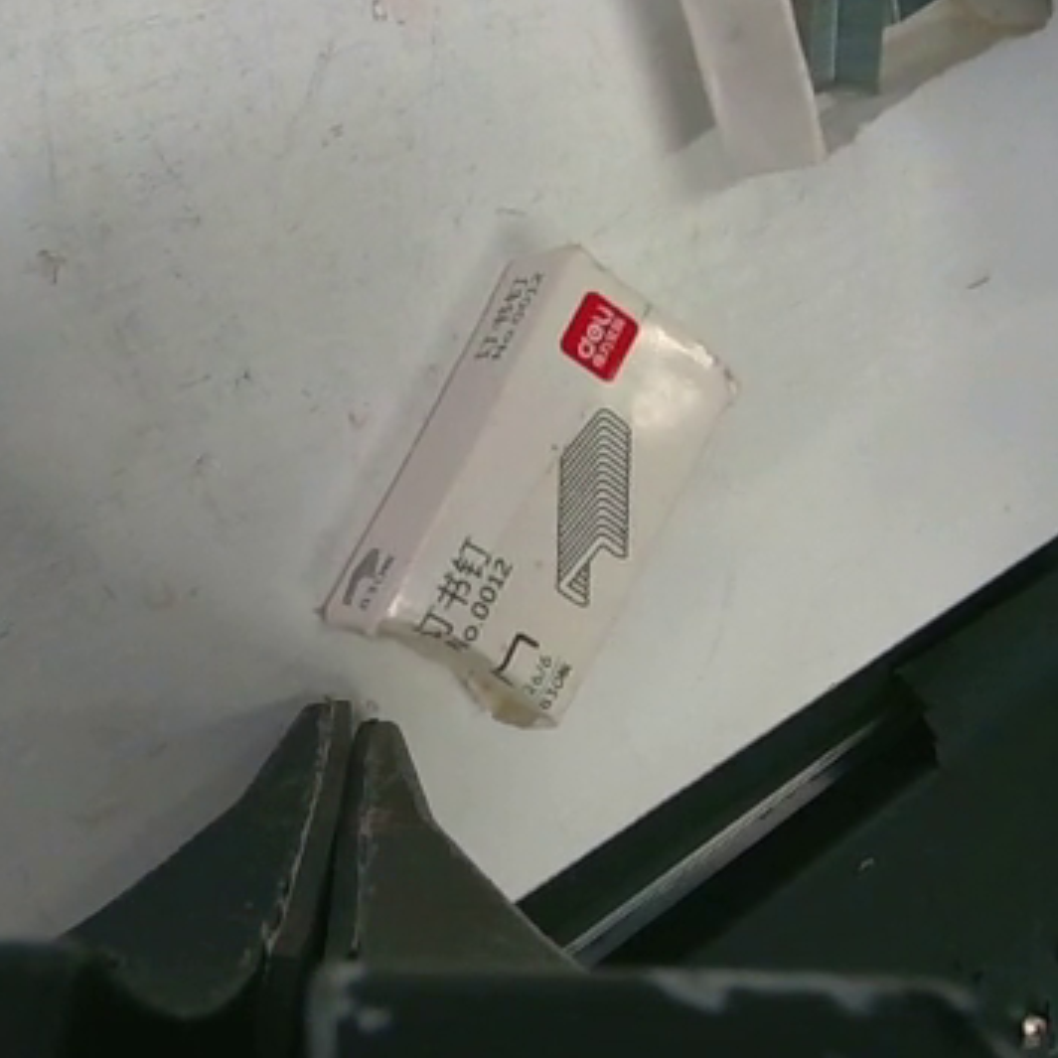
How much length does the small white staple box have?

It measures roughly 5.0 cm.

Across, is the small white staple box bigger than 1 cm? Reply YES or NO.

YES

